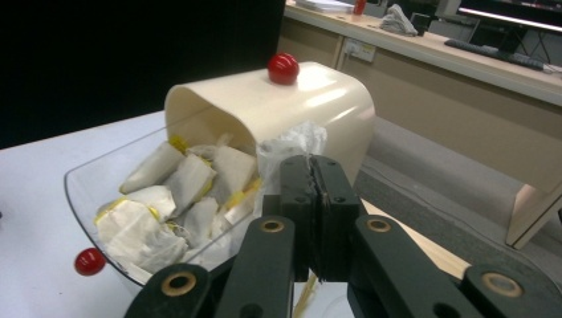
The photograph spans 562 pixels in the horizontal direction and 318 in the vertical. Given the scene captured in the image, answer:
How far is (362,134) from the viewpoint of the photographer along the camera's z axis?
0.883ft

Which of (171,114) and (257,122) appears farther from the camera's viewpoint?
(171,114)

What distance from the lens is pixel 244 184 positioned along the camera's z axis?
0.793 ft

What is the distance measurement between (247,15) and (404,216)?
1.18 meters

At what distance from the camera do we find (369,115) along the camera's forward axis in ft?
0.88

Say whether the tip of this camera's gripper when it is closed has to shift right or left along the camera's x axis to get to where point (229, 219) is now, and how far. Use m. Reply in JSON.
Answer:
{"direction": "left", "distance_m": 0.041}

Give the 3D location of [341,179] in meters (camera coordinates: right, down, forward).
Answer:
(0.019, 0.007, 0.091)

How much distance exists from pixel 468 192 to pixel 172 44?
1735 millimetres

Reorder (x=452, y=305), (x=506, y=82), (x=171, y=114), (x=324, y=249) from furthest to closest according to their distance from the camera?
1. (x=506, y=82)
2. (x=171, y=114)
3. (x=324, y=249)
4. (x=452, y=305)

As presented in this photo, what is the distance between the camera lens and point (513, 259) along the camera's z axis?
131.7 cm

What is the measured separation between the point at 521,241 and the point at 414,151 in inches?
31.08

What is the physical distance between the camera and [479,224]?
1.48 metres

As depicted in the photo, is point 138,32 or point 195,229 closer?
point 195,229

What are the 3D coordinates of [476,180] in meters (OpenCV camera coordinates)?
(1.236, 0.140, 1.805)

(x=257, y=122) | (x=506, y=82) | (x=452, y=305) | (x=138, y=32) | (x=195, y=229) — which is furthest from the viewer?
(x=506, y=82)

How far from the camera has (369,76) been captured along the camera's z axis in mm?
1549

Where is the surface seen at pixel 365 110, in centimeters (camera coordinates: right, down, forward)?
(7.8, -4.4, 26.4)

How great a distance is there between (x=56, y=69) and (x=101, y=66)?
10.8 centimetres

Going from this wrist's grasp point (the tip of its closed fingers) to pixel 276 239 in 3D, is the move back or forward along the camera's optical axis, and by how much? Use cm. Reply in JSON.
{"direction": "back", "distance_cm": 4.7}

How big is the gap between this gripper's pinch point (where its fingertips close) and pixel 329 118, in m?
0.12

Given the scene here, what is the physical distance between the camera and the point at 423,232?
1.36 m

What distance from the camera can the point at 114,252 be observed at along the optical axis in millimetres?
185

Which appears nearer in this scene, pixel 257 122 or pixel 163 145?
pixel 257 122

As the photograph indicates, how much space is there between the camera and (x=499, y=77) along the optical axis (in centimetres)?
118.3

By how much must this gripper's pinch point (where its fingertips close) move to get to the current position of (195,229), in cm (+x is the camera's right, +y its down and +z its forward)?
(-7.2, 4.7, 10.3)

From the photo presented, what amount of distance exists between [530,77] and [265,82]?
1411 mm

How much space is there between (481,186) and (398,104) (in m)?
0.82
